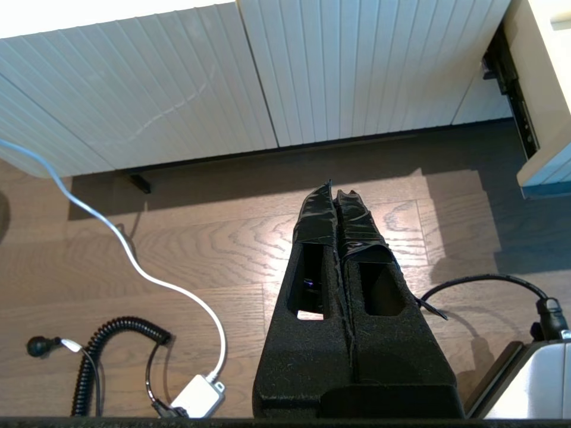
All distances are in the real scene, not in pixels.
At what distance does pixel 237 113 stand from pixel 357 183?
0.308 metres

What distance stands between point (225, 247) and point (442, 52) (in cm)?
50.7

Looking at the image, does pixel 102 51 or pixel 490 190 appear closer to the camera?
pixel 102 51

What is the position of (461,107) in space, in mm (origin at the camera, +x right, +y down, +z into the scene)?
(282, -170, 614)

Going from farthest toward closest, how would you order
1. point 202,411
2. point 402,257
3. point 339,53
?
point 402,257 → point 202,411 → point 339,53

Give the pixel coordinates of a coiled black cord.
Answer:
(99, 344)

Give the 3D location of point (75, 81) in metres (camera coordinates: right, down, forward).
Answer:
(-0.262, -0.165, 0.489)

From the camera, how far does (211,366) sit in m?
0.705

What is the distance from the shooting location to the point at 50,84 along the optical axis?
1.608 ft

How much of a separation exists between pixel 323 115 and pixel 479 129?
1.248 feet

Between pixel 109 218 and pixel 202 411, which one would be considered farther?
pixel 109 218

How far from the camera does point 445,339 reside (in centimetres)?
66.4

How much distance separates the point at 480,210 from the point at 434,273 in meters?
0.156

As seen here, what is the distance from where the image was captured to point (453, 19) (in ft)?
1.478

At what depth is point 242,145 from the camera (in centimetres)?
66.8

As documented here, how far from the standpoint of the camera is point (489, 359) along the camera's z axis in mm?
645

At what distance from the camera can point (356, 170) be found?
78.9 cm

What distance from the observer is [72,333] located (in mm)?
765
